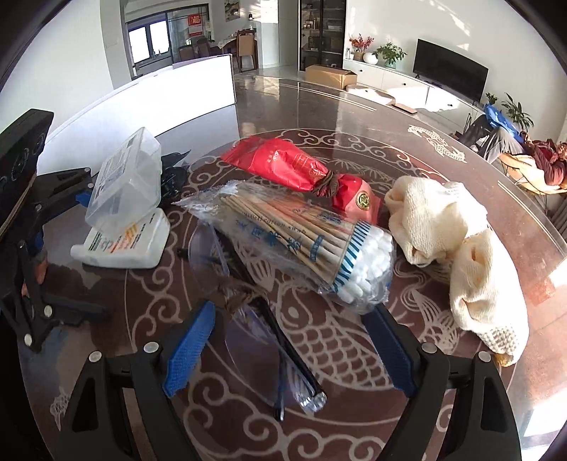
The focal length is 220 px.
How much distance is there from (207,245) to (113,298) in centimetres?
8.6

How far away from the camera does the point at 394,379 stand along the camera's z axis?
6.7 cm

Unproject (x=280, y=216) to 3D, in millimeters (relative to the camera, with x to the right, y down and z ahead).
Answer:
(-3, -15, 124)

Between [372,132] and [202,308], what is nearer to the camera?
[202,308]

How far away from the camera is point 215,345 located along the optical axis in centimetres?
10.8

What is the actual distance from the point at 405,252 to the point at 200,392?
14.9 centimetres

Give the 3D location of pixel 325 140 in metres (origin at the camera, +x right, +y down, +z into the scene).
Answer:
(0.045, -0.121, 0.236)

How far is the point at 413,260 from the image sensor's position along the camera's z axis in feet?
0.41

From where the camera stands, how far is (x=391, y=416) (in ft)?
0.26

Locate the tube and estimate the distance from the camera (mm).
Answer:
(121, 245), 127 mm

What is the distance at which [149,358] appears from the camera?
0.198ft

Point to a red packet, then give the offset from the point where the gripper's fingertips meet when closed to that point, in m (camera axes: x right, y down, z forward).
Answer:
(294, 167), offset (0.004, -0.089, 0.017)

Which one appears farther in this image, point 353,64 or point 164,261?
point 353,64

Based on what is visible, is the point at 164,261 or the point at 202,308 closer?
the point at 202,308

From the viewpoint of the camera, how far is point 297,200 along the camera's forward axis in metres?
0.14

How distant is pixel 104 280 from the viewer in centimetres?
12.8

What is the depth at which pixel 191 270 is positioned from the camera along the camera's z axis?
13.5 centimetres

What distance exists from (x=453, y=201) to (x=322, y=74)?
2840 mm

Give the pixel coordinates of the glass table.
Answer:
[354,117]

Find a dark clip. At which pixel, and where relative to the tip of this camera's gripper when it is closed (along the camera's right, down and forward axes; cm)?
[174, 170], offset (-10.2, -10.1, 4.0)

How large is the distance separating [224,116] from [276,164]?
0.23 m

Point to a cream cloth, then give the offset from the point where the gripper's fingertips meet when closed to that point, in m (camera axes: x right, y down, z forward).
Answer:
(454, 248), offset (0.104, -0.033, -0.021)

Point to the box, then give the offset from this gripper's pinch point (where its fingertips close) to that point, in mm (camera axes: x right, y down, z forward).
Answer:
(124,181), offset (-109, -78, -18)
